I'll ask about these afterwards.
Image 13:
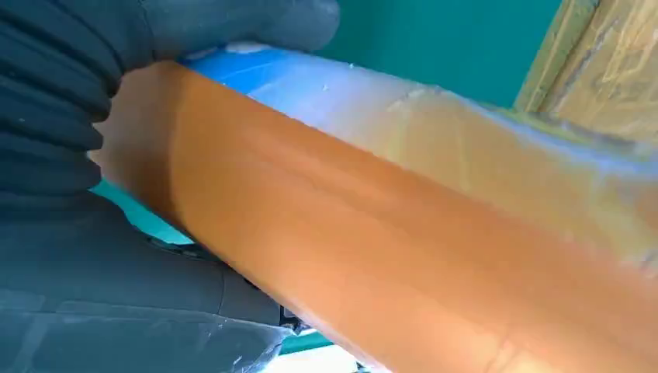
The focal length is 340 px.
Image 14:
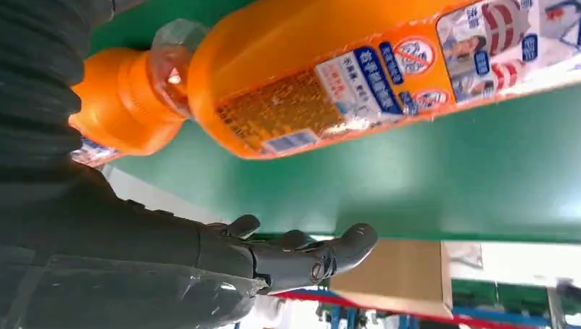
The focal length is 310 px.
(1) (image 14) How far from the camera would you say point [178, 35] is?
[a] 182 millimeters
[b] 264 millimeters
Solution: a
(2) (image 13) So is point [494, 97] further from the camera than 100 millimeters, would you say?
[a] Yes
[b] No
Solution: a
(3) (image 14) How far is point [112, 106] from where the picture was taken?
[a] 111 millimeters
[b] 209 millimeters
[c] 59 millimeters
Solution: b
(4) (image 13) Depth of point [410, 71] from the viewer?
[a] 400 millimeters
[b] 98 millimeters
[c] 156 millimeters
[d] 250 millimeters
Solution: d
